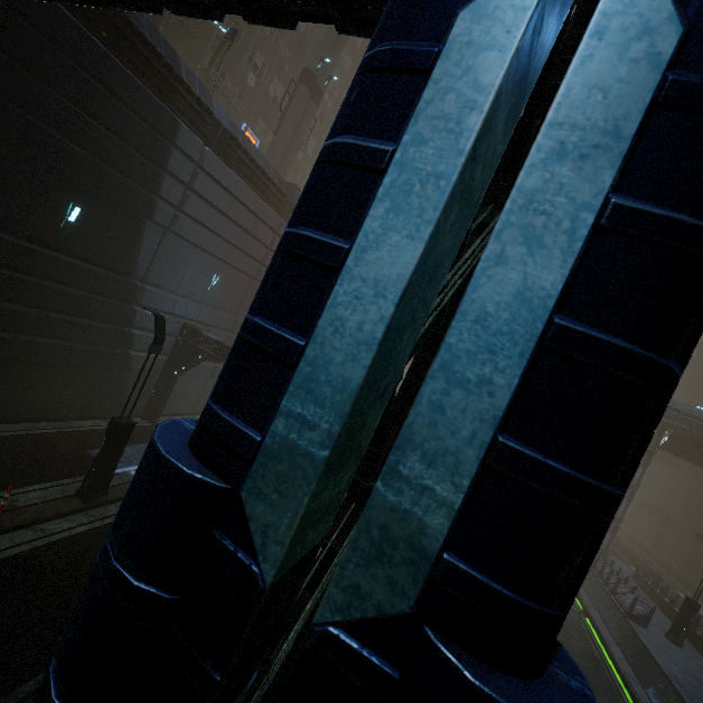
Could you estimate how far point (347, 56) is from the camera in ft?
118

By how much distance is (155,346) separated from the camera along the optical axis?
10143 millimetres

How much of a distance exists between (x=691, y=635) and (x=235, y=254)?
1280 inches

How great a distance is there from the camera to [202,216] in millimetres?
15173

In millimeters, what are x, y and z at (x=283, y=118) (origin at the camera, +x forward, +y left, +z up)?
(23035, 4326, 14922)

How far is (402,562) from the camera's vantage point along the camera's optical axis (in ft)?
2.30

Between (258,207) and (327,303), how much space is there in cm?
1887

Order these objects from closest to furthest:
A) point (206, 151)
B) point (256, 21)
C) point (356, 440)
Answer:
point (356, 440) → point (256, 21) → point (206, 151)

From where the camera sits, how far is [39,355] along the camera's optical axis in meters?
11.9

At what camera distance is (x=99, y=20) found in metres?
10.3

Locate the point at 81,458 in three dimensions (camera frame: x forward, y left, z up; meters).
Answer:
(11.87, 8.99, -3.57)

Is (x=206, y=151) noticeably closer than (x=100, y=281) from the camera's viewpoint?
No

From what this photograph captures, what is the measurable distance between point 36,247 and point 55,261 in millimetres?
602

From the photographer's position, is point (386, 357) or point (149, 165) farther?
point (149, 165)

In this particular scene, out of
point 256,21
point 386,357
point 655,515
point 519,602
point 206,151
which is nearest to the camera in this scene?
point 519,602

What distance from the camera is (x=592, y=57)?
0.71m

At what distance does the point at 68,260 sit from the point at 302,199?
14.1m

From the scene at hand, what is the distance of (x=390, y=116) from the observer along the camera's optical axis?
2.79ft

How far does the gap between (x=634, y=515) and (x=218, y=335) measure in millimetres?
63104

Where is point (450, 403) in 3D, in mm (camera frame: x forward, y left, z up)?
(710, -197, -104)

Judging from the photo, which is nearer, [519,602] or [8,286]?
[519,602]

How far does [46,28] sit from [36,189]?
3936 millimetres

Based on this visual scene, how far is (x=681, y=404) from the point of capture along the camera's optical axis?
92.6ft
